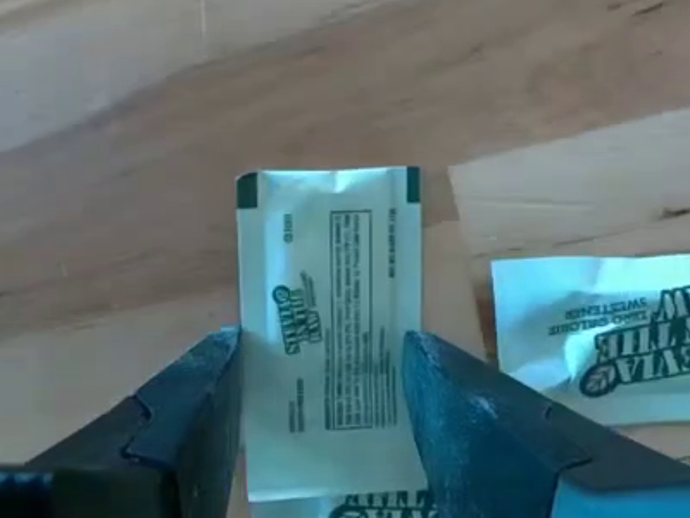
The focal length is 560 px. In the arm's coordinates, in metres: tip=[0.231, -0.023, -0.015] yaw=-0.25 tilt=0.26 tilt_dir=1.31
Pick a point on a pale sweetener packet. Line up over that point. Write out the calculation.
Pale sweetener packet: pixel (668, 339)
Going straight down, the gripper lands at: (331, 359)
Offset right in the image ~ 0.063 m
Offset up in the image ~ 0.005 m
Image right, in the arm's axes = (cos(yaw), sin(yaw)) = (cos(-0.25), sin(-0.25)) = (0.969, -0.247)
Image up, in the arm's axes = (-sin(yaw), cos(yaw)) = (0.247, 0.969)
Move = offset right * image right + offset up * image up = 0.063 * (0.969, -0.247) + 0.005 * (0.247, 0.969) = (0.062, -0.011) m
Goal = tip + move = (0.231, -0.023) + (0.062, -0.011) = (0.293, -0.034) m
Length of the move = sqrt(0.062**2 + (-0.011)**2) = 0.063 m
Lined up to begin with (within 0.02 m)? 0.063 >= 0.02, so no
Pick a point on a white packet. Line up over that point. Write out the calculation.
White packet: pixel (328, 221)
Going straight down, the gripper lands at: (331, 359)
Offset right in the image ~ -0.001 m
Offset up in the image ~ 0.027 m
Image right, in the arm's axes = (cos(yaw), sin(yaw)) = (cos(-0.25), sin(-0.25)) = (0.969, -0.247)
Image up, in the arm's axes = (-sin(yaw), cos(yaw)) = (0.247, 0.969)
Move = offset right * image right + offset up * image up = -0.001 * (0.969, -0.247) + 0.027 * (0.247, 0.969) = (0.006, 0.026) m
Goal = tip + move = (0.231, -0.023) + (0.006, 0.026) = (0.237, 0.003) m
Length of the move = sqrt(0.006**2 + 0.026**2) = 0.027 m
Lined up to begin with (within 0.02 m)? 0.027 >= 0.02, so no
